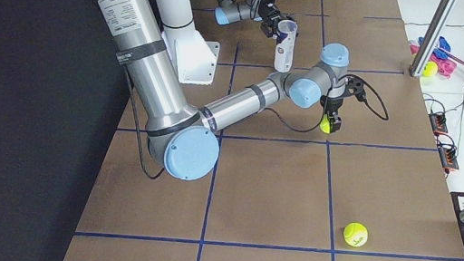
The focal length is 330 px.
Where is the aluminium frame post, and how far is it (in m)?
(431, 38), 1.274 m
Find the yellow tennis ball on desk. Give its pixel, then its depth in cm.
(430, 69), 155.6 cm
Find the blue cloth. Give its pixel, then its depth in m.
(444, 45), 1.708 m
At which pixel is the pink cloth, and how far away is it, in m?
(447, 67), 1.604 m
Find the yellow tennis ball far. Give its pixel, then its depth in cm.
(355, 235), 97.8 cm
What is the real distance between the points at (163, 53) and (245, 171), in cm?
60.5
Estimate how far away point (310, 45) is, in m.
1.568
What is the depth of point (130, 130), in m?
1.270
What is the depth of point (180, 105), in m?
0.671
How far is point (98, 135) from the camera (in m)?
1.325
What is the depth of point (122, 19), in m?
0.588
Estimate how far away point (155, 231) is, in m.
1.044
